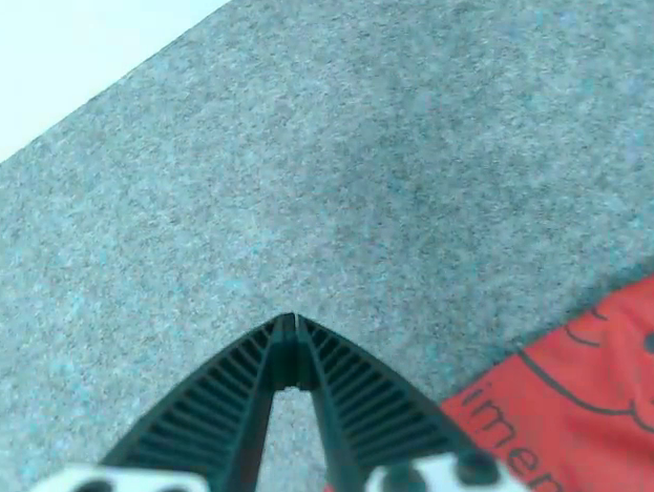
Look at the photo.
**Question:** What depth would a depth sensor at the camera report for the point at (x=627, y=216)?
**Answer:** 223 millimeters.

**Question:** distance camera the point at (x=0, y=471)
**Answer:** 252 millimeters.

**Question:** Where along the depth axis is the point at (x=540, y=342), counting from the camera?
**Answer:** 217 millimeters.

**Question:** How much distance separates the camera from the point at (x=33, y=417)?
**Answer:** 255 millimeters.

